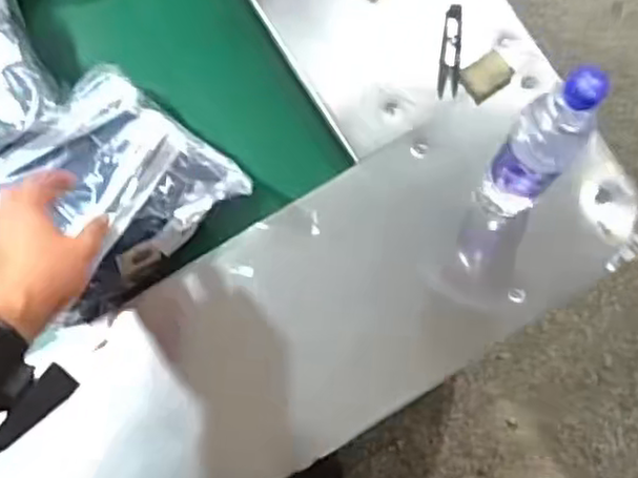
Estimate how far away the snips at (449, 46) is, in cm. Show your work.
Edge pixels: (454, 4), (447, 97)
Real span: about 10.2 cm
Apparent span = sqrt((454 - 447)^2 + (97 - 4)^2) = 93 px
Focal length: about 690 px
Depth = focal length * real span / apparent span = 690 * 10.2 / 93 = 75.7 cm
